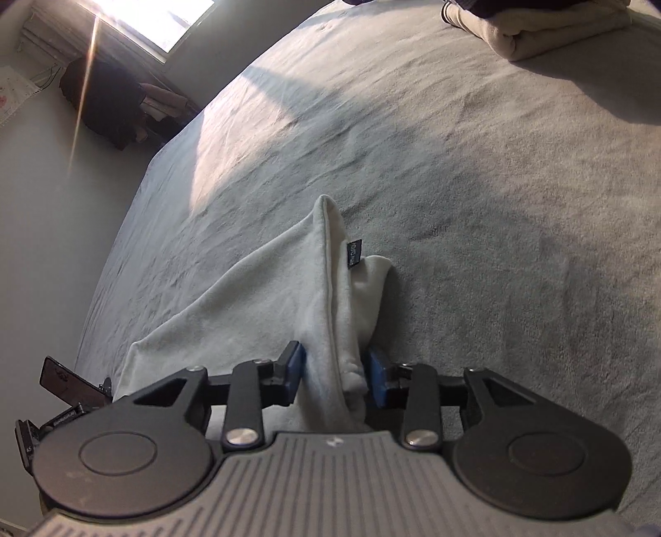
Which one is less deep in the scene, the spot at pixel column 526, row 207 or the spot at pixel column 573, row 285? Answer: The spot at pixel column 573, row 285
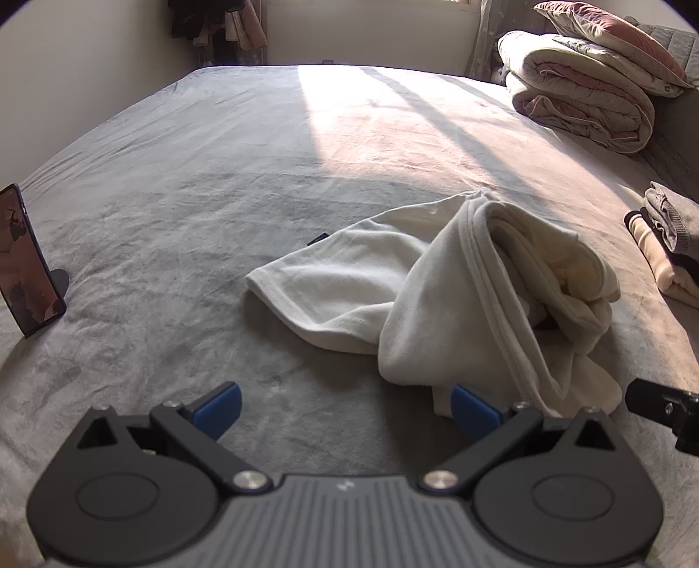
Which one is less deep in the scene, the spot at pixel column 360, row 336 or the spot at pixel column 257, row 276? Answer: The spot at pixel column 360, row 336
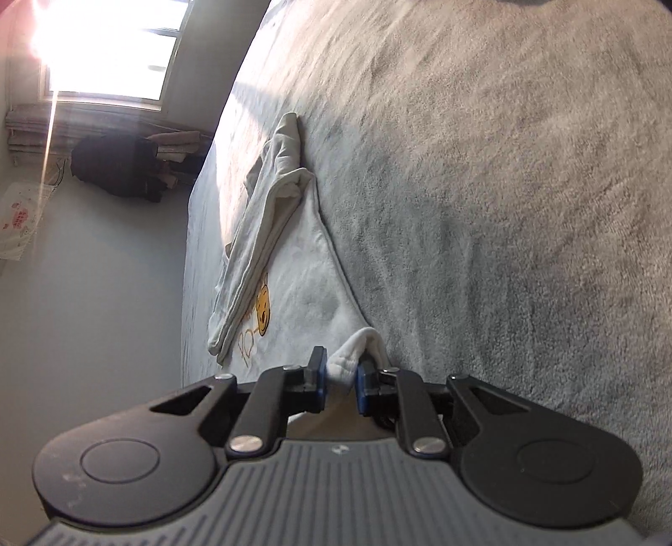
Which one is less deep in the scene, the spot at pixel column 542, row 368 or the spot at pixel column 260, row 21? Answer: The spot at pixel column 542, row 368
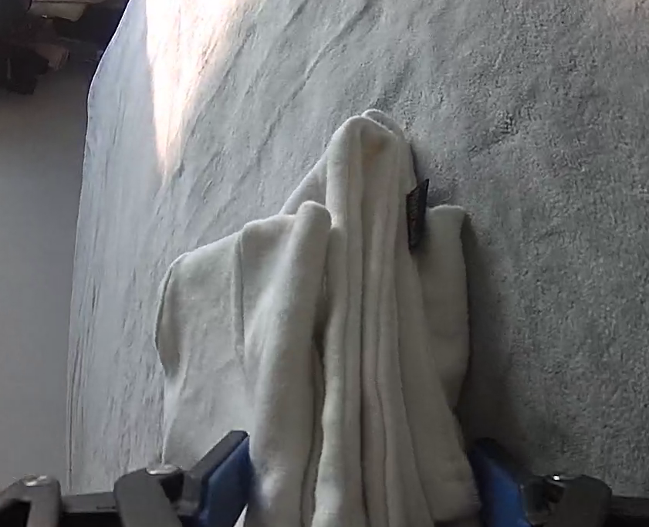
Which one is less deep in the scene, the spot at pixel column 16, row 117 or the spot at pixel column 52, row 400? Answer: The spot at pixel column 52, row 400
